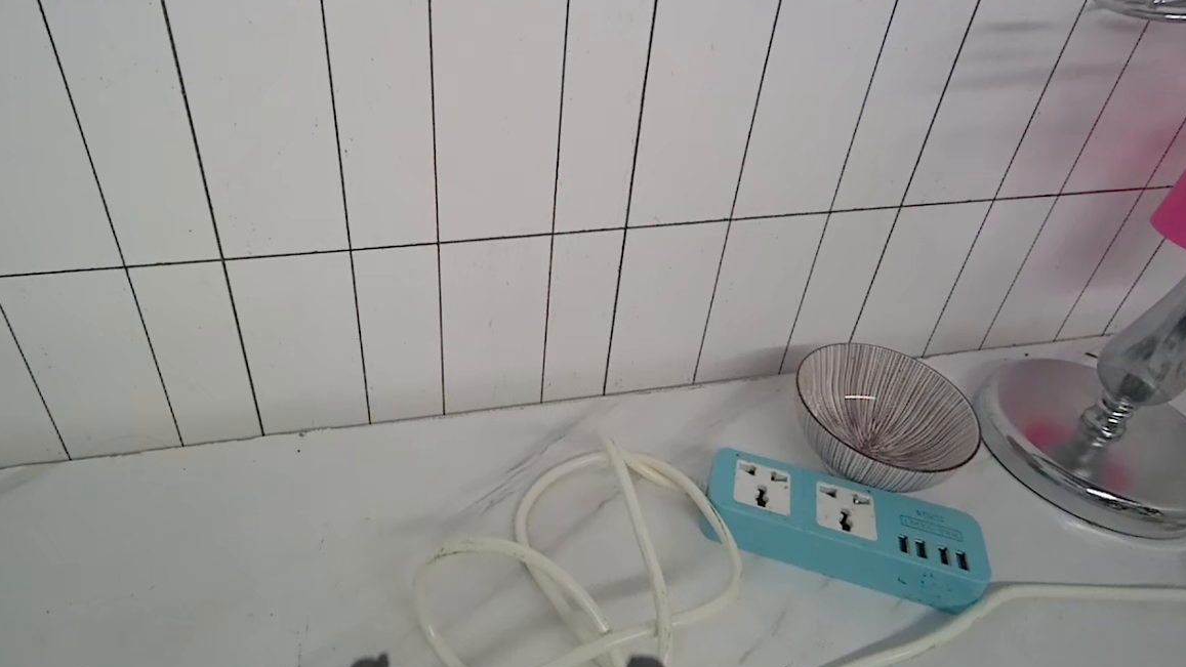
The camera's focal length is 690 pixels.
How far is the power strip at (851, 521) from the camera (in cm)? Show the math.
Actual size ≈ 5.5 cm
Edges: (835, 577), (862, 486)
Size in the image = √((862 − 835)² + (577 − 486)²) = 95 px
Distance from the camera = focal length × actual size / size in the image = 690 × 5.5 / 95 = 39.9 cm
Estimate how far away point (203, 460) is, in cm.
46.7
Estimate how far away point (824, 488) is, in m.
0.428
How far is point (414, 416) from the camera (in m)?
0.518
